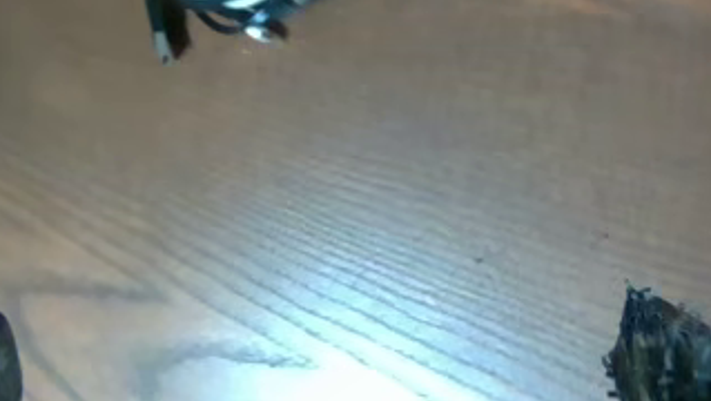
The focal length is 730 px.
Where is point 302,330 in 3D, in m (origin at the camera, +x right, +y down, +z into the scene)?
(-0.025, 0.059, 0.336)

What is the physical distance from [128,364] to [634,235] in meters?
0.25

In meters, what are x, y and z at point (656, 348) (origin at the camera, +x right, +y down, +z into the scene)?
(0.037, 0.018, 0.095)

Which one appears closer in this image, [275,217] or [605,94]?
[605,94]

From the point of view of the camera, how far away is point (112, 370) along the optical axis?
37.2 centimetres

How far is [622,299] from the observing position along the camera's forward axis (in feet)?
0.95

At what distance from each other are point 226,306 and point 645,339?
0.888 ft

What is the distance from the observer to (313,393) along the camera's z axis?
0.34 meters

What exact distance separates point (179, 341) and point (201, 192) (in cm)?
7.4

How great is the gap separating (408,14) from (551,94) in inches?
2.74

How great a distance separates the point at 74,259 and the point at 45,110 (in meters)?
0.08

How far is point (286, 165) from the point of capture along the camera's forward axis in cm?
33.5

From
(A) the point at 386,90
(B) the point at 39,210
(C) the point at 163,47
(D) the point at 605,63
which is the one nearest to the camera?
(D) the point at 605,63

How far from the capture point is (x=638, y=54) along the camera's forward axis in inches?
11.21

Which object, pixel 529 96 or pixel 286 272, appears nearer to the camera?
pixel 529 96

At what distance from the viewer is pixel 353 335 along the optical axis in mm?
328

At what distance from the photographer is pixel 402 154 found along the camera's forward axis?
0.32 m

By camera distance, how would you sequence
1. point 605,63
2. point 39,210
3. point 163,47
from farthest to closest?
point 39,210 → point 163,47 → point 605,63

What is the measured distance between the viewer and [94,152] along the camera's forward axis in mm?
371

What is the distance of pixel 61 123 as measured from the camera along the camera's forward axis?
0.38 metres

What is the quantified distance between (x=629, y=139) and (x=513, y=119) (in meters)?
0.04

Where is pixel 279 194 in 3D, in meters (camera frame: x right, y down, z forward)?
(-0.036, -0.003, 0.337)
